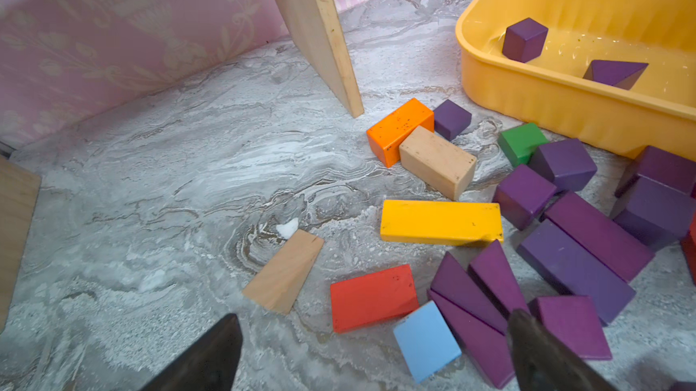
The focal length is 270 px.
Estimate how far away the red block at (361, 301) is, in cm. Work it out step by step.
Real size ≈ 5.9 cm
Opposite edges: (332, 309), (415, 287)
Size in pixels = √((415 − 332)² + (309 − 287)²) = 86 px
Depth = focal length × real size / size in pixels = 270 × 5.9 / 86 = 18.5 cm
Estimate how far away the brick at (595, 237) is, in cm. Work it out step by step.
Real size ≈ 2.8 cm
Opposite edges: (586, 250), (610, 219)
Size in pixels = √((610 − 586)² + (250 − 219)²) = 39 px
Depth = focal length × real size / size in pixels = 270 × 2.8 / 39 = 19.4 cm
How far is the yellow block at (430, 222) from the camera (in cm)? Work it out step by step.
Real size ≈ 9.0 cm
Opposite edges: (381, 221), (501, 225)
Size in pixels = √((501 − 381)² + (225 − 221)²) = 120 px
Depth = focal length × real size / size in pixels = 270 × 9.0 / 120 = 20.2 cm
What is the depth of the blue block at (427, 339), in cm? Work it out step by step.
Real size ≈ 3.0 cm
Opposite edges: (402, 354), (448, 328)
Size in pixels = √((448 − 402)² + (354 − 328)²) = 53 px
Depth = focal length × real size / size in pixels = 270 × 3.0 / 53 = 15.3 cm
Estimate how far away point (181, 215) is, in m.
0.279
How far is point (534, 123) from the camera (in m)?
0.240
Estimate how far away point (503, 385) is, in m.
0.141
